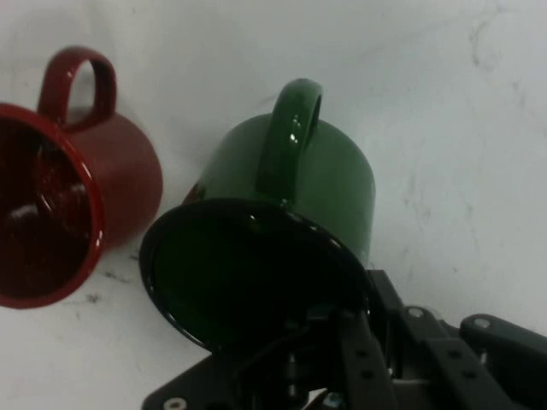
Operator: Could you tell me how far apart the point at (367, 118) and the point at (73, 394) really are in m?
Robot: About 0.273 metres apart.
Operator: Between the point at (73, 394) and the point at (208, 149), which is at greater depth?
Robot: The point at (73, 394) is more distant.
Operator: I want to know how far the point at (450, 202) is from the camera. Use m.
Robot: 0.286 metres, roughly.
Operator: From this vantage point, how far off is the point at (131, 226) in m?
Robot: Close to 0.271 metres.
